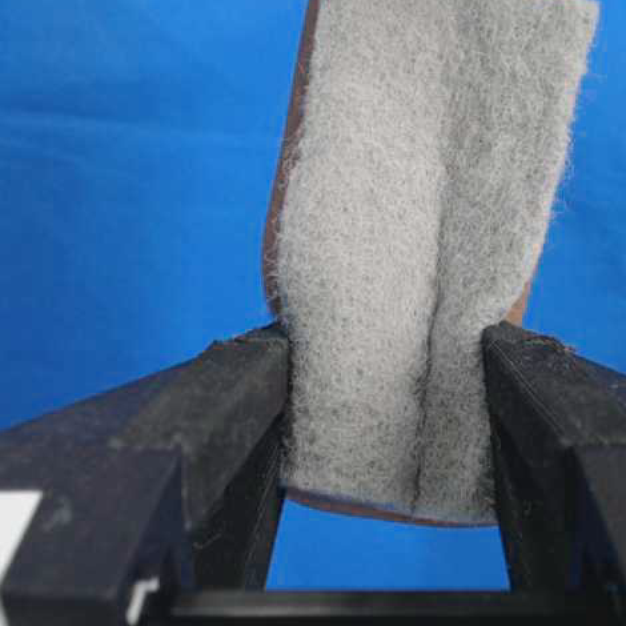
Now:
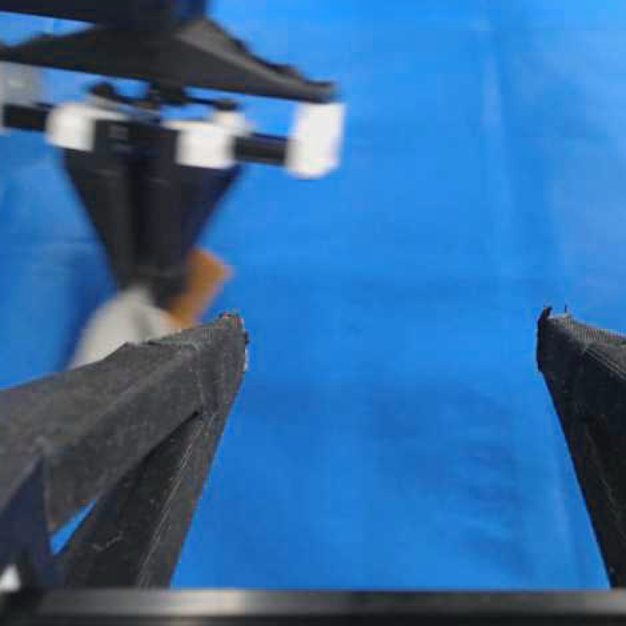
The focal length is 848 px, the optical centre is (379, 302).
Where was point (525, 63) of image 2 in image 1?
out of view
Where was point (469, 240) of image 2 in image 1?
[614, 154]
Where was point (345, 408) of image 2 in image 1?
hidden
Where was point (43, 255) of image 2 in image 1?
[40, 132]
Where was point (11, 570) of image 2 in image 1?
on the gripper
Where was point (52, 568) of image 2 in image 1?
on the gripper
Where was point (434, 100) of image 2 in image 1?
out of view
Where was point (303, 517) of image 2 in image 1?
[372, 530]
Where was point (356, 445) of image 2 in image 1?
hidden
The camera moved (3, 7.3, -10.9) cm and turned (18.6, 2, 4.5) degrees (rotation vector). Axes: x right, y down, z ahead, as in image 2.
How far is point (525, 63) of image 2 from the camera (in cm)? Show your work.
In image 1: out of view, so can't triangulate
Estimated depth ≈ 49.2 cm
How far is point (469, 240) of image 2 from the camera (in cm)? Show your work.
In image 1: (614, 154)
Lens distortion: small
With the camera's turn undone = (614, 154) rotated by (-18.6, -2, -4.5) degrees = (579, 415)
Shift in y = 415 − 240 = 175 px
Pixels from centre = 415 − 302 = 113 px
Depth = (focal length × move down − pixels from centre × move ahead) / shift = (848 × 7.3 − 113 × (-10.9)) / 175 = (6190.4 − (-1231.7)) / 175 = 7422.1 / 175 = 42.4 cm
